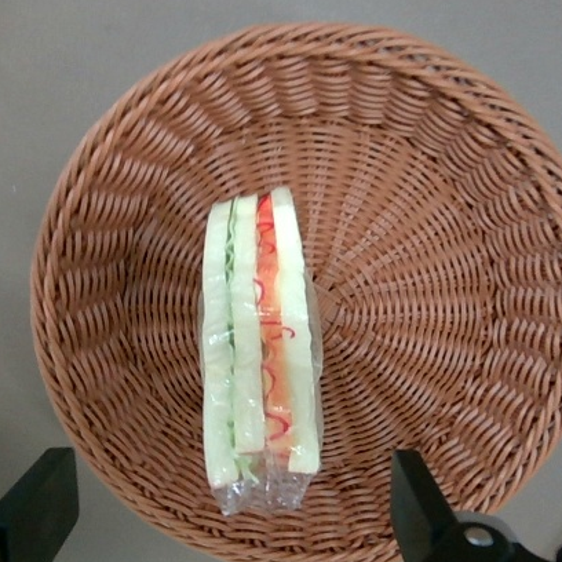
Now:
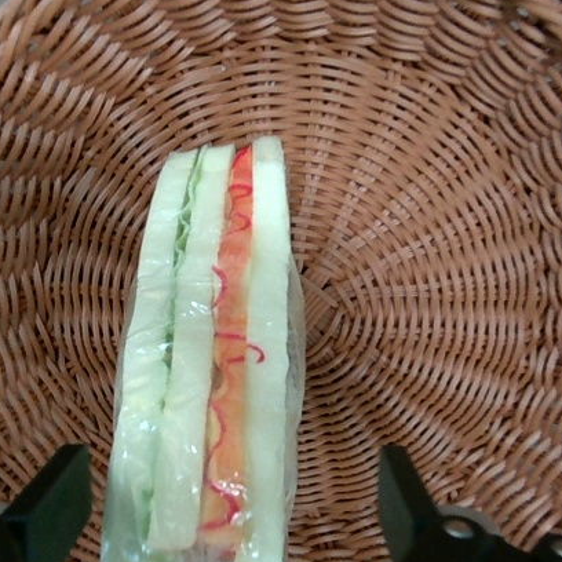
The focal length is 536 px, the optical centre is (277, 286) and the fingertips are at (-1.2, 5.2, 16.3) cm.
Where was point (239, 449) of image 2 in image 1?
[285, 390]
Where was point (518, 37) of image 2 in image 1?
[442, 107]
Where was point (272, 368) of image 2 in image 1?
[300, 340]
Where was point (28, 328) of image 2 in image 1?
[115, 341]
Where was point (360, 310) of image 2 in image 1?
[357, 304]
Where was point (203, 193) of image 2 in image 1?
[240, 230]
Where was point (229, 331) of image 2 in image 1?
[269, 319]
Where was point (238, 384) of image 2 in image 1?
[280, 352]
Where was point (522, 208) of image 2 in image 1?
[467, 219]
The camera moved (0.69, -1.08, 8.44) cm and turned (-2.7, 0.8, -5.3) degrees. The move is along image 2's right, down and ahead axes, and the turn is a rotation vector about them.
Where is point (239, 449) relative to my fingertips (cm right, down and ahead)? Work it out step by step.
In image 1: (285, 390)
Lens distortion: small
With the camera's turn undone = (285, 390) rotated by (2.7, -0.8, 5.3) degrees = (269, 364)
Parallax in y = 364 − 449 = -85 px
Pixels from centre = 364 − 286 = 78 px
Depth = (focal length × move down − pixels from centre × move ahead) ÷ parallax = (536 × (-1.08) − 78 × 8.44) ÷ (-85) = (-578.88 − 658.32) ÷ (-85) = -1237.2 ÷ (-85) = 14.6 cm
Right of the camera = (x − centre x) × depth ÷ focal length = (239 − 277) × 14.6 ÷ 536 = -1.0 cm
Down from the camera = (y − centre y) × depth ÷ focal length = (449 − 286) × 14.6 ÷ 536 = 4.4 cm
Offset = (right, down, depth) − fingertips = (-1.0, 4.4, 14.6) − (-1.2, 5.2, 16.3) = (0.2, -0.8, -1.7) cm
Would the fingertips close on that exact spot? maybe
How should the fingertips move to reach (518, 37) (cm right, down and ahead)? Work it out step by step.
In image 1: (442, 107)
Lens distortion: small
With the camera's turn undone = (442, 107) rotated by (2.7, -0.8, 5.3) degrees = (454, 95)
Parallax in x = 454 − 518 = -64 px
Pixels from centre = 454 − 277 = 177 px
Depth = (focal length × move right − pixels from centre × move ahead) ÷ parallax = (536 × 0.69 − 177 × 8.44) ÷ (-64) = (369.84 − 1493.88) ÷ (-64) = -1124.04 ÷ (-64) = 17.6 cm
Right of the camera = (x − centre x) × depth ÷ focal length = (518 − 277) × 17.6 ÷ 536 = 7.9 cm
Down from the camera = (y − centre y) × depth ÷ focal length = (37 − 286) × 17.6 ÷ 536 = -8.2 cm
Offset = (right, down, depth) − fingertips = (7.9, -8.2, 17.6) − (-1.2, 5.2, 16.3) = (9.1, -13.4, 1.3) cm
Would the fingertips close on that exact spot? no
